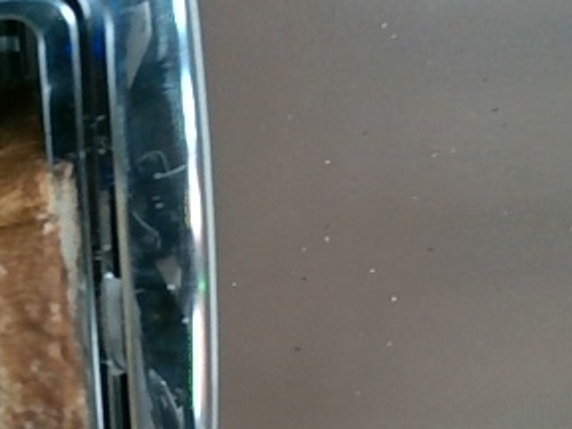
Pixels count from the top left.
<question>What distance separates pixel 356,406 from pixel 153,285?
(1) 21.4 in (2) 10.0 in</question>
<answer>(2) 10.0 in</answer>
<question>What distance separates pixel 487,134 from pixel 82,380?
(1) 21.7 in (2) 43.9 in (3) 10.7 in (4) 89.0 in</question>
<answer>(3) 10.7 in</answer>
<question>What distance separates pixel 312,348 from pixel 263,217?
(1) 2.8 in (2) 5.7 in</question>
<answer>(1) 2.8 in</answer>
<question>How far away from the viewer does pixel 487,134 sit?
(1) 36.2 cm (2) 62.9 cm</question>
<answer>(1) 36.2 cm</answer>
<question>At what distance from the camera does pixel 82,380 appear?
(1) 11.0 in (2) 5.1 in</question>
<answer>(2) 5.1 in</answer>
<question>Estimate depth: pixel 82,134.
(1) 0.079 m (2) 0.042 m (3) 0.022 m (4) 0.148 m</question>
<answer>(4) 0.148 m</answer>
